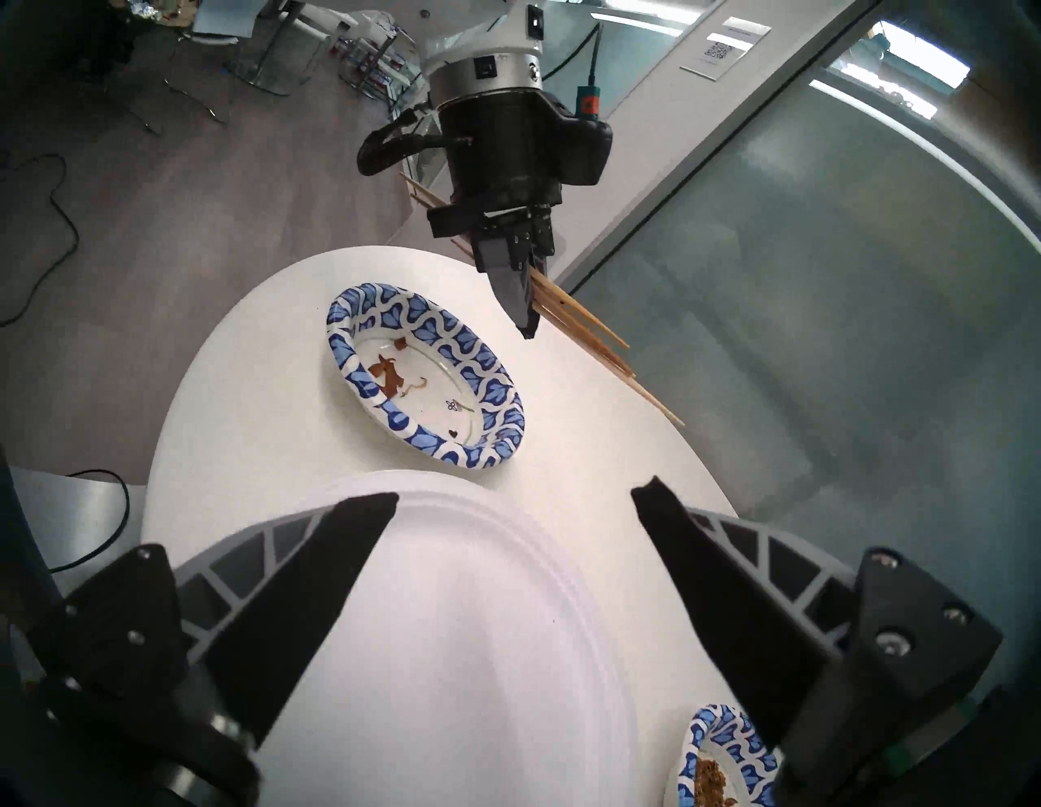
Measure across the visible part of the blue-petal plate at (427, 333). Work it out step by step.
Actual span ≈ 17.4 cm
Opposite edges: (332, 301), (516, 451)
Span in pixels = √((516 − 332)² + (451 − 301)²) = 237 px
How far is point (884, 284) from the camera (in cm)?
71.6
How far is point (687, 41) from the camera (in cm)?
121.0
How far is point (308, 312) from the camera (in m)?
0.311
